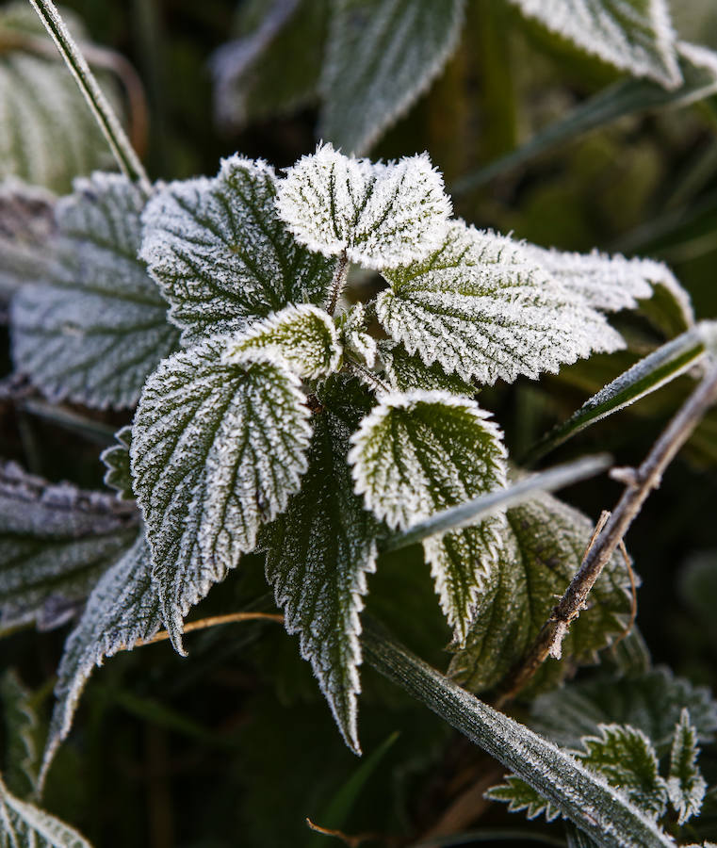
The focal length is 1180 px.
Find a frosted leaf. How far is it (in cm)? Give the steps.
Position in the image: (326, 565)
Edges: (320, 393), (357, 752)
Apparent span = √((357 - 320)² + (752 - 393)²) = 361 px
True span ≈ 5.8 cm
Depth = focal length · true span / apparent span = 1180 · 5.8 / 361 = 19.0 cm
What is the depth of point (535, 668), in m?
0.211
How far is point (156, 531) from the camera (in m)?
0.187
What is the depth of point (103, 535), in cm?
23.6
